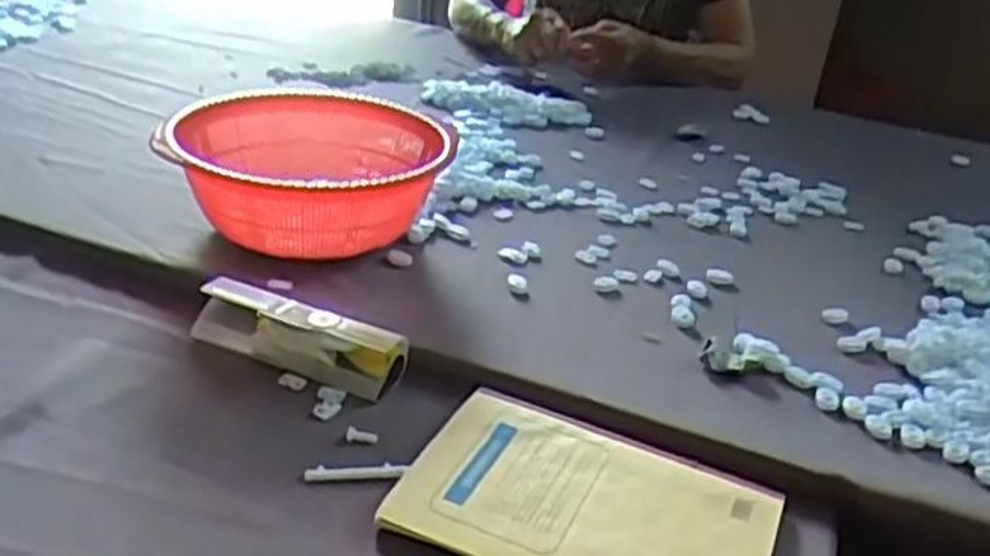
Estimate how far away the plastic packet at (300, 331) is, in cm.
64.4
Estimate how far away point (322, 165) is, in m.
0.722
